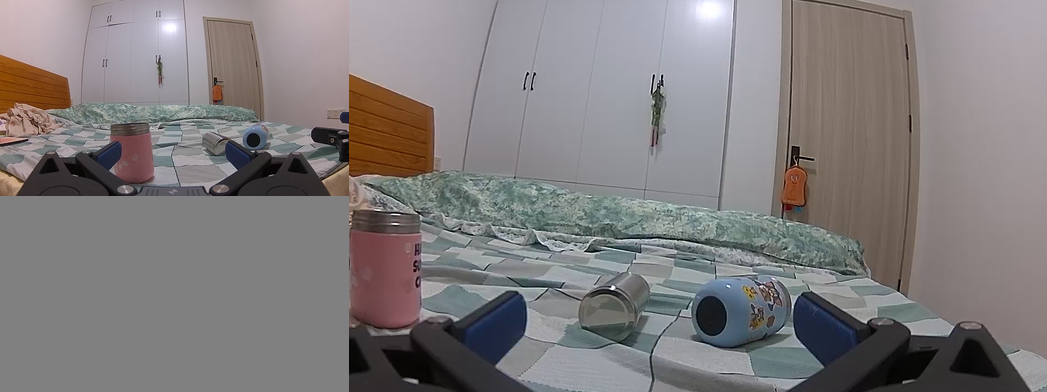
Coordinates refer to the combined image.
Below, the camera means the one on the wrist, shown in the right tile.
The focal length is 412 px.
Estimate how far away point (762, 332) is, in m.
0.461
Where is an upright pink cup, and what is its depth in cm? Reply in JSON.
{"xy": [385, 269], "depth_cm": 32.6}
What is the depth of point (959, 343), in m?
0.069
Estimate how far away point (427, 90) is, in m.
2.125
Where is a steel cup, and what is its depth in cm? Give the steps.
Pixel: (614, 305)
Opposite edges: (589, 290), (640, 316)
Size in the image = √((640 - 589)² + (316 - 290)²) = 57 px
Real size ≈ 6.2 cm
Distance = focal length · real size / size in the image = 412 · 6.2 / 57 = 44.8 cm
